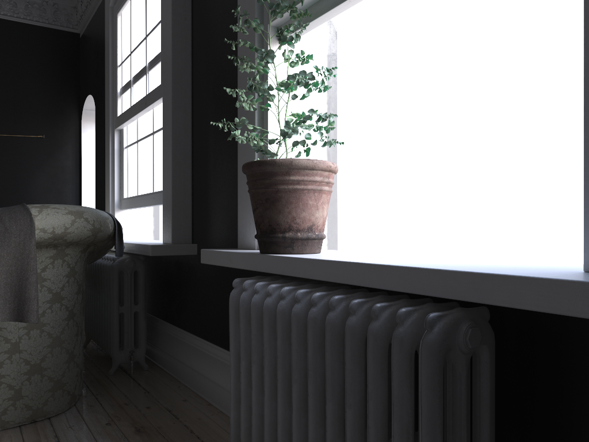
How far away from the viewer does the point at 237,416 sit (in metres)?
1.91

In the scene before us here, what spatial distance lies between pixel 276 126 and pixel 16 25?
5.49 m

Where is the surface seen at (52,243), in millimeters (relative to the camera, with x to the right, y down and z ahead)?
(-1218, 63, 2562)

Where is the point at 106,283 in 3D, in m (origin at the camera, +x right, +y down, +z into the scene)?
(-1.35, 0.37, 3.66)

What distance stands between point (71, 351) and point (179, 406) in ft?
2.23

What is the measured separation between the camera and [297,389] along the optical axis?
1.54 metres

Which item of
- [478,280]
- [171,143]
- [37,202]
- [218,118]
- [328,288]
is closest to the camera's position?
[478,280]

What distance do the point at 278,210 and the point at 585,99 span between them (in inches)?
40.8

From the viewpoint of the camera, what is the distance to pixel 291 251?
1.86 meters

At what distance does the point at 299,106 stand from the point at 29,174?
503cm

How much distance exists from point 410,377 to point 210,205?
6.79 feet

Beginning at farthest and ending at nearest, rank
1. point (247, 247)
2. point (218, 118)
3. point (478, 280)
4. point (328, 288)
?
1. point (218, 118)
2. point (247, 247)
3. point (328, 288)
4. point (478, 280)

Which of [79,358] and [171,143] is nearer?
[79,358]

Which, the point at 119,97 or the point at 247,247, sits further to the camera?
the point at 119,97

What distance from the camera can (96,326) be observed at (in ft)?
13.0

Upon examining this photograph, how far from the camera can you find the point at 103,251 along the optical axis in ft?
10.6

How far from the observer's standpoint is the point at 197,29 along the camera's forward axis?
10.5 ft

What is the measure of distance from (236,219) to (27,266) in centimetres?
103

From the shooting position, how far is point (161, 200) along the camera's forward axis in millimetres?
3638

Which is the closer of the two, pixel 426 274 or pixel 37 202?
pixel 426 274

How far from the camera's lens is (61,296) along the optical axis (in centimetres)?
276

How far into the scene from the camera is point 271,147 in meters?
2.25

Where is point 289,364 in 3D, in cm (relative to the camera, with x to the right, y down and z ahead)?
(-2, 42, 162)
